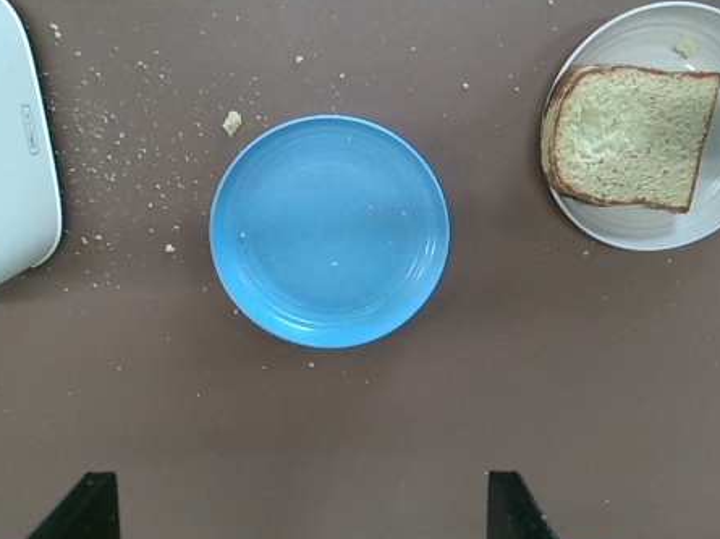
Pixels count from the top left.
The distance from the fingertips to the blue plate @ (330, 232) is 38.0 centimeters.
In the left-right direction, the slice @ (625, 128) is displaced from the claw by 22.8 centimeters right.
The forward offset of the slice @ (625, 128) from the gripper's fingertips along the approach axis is 33.5 centimeters.
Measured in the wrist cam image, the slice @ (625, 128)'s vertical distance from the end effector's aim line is 12.7 centimeters up.
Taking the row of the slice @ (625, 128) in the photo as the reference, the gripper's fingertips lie below it.
